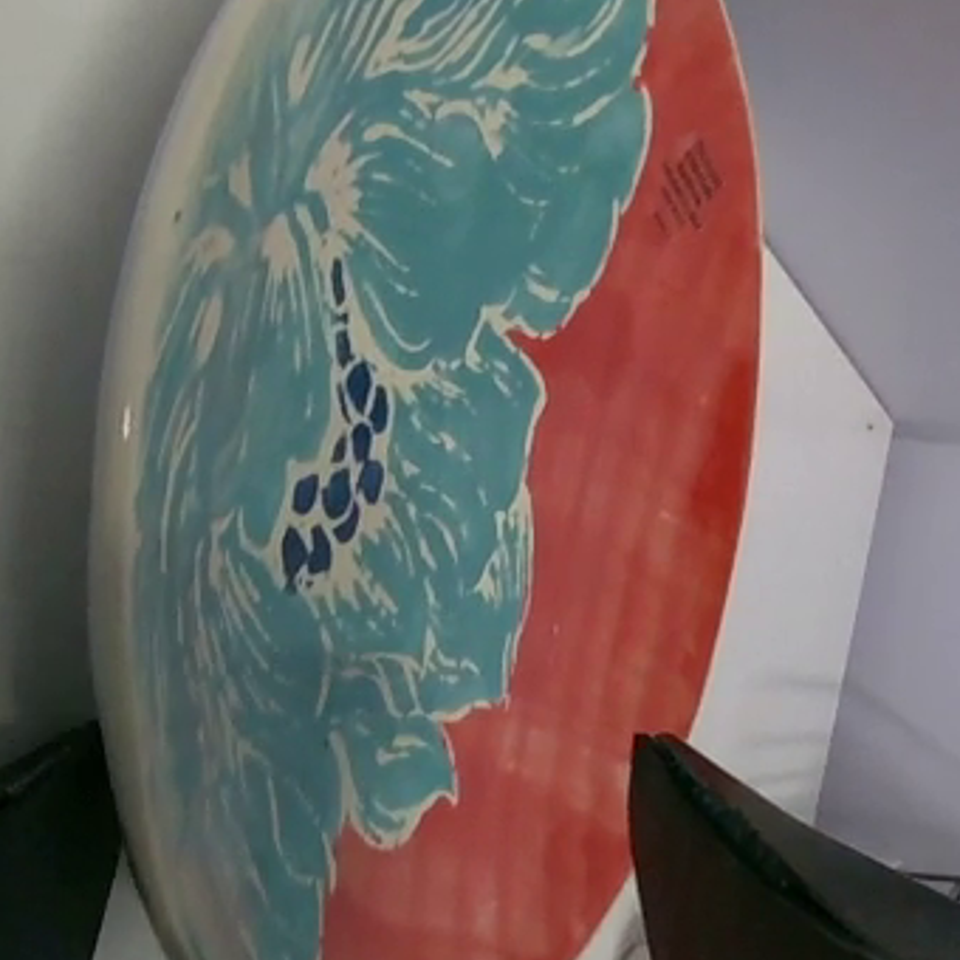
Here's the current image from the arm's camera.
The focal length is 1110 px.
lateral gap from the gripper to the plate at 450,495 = Right: 1.1 cm
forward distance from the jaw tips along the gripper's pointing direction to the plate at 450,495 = 5.8 cm
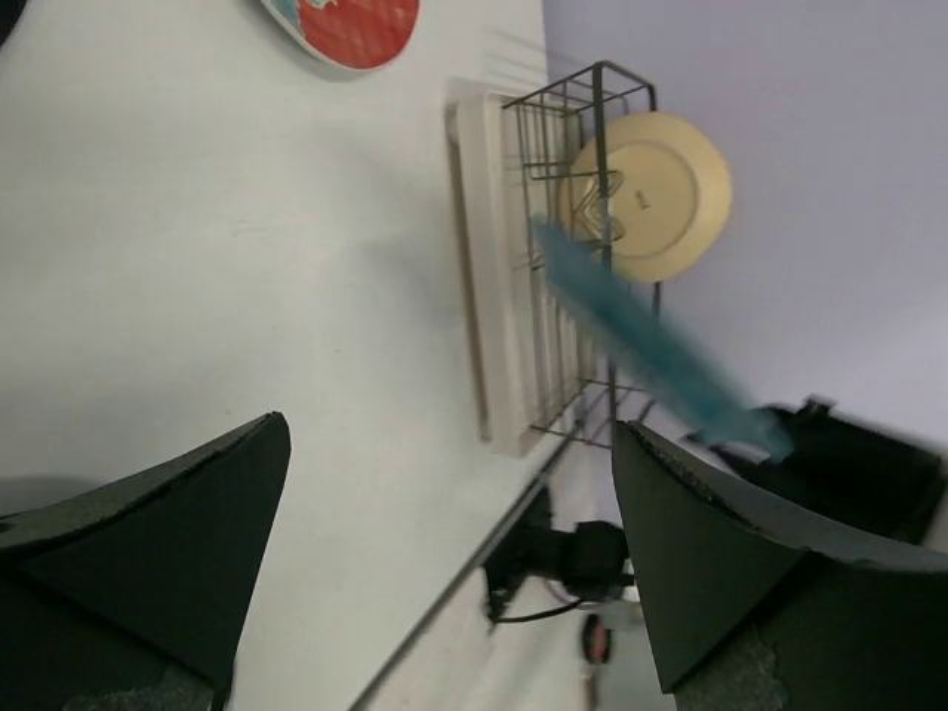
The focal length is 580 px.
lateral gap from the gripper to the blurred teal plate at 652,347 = Right: 9.4 cm
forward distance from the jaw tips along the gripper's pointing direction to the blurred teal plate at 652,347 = 10.8 cm
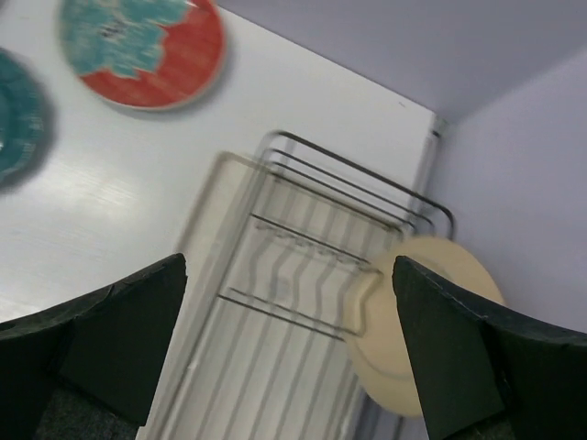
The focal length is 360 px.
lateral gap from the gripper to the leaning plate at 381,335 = Right: 9.5 cm
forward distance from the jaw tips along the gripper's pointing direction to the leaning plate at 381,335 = 7.8 cm
